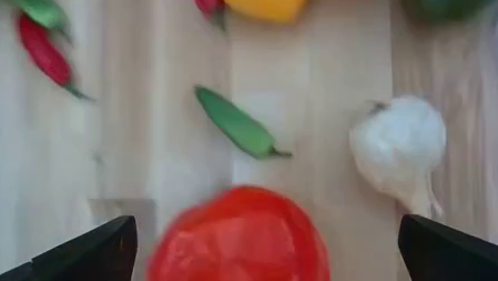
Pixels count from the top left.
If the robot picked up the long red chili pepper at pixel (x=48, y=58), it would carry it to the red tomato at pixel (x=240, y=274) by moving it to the right in the frame.
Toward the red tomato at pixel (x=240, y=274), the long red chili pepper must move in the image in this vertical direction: down.
